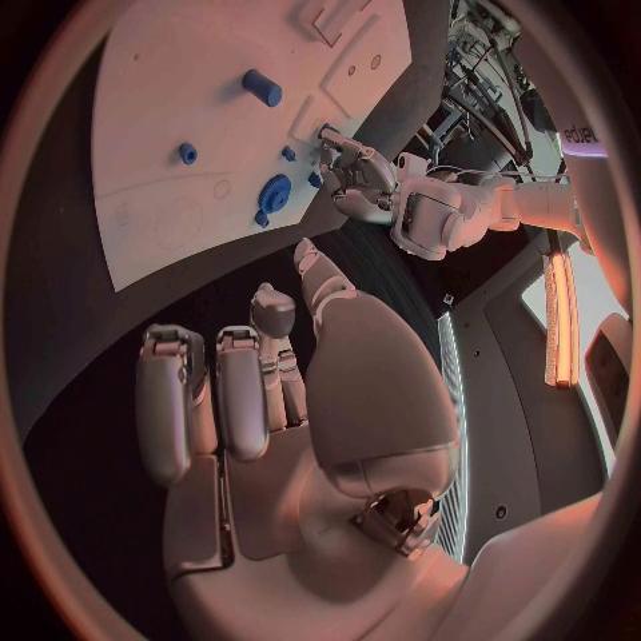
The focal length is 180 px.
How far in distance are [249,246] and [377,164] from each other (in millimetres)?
257

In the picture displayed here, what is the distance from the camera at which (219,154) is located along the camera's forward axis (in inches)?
5.19

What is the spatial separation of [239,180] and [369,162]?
0.558 feet

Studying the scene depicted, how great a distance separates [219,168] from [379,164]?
195 millimetres

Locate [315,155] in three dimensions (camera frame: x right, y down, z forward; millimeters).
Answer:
(-1, -228, 260)

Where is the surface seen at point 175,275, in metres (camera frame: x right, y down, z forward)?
(-0.207, -0.053, 0.212)

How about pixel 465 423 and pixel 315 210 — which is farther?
pixel 465 423

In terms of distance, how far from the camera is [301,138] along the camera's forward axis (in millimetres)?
198

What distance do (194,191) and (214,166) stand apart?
33 millimetres

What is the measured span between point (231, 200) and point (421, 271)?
2423 mm

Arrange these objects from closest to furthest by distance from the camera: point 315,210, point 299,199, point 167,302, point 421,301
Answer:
point 167,302 < point 299,199 < point 315,210 < point 421,301

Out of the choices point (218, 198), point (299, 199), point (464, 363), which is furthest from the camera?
point (464, 363)

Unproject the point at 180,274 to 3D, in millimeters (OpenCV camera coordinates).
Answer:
(-204, -56, 221)

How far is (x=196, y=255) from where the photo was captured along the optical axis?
8.94 inches

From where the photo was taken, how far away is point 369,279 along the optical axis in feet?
4.943

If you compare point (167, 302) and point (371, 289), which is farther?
point (371, 289)

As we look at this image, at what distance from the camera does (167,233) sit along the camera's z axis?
15.2 cm

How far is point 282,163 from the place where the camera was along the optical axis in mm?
223

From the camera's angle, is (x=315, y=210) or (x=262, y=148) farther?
(x=315, y=210)

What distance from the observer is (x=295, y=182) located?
0.283 m

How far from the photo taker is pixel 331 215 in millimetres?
569

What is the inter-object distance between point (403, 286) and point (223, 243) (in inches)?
79.67

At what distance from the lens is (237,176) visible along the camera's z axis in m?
0.182
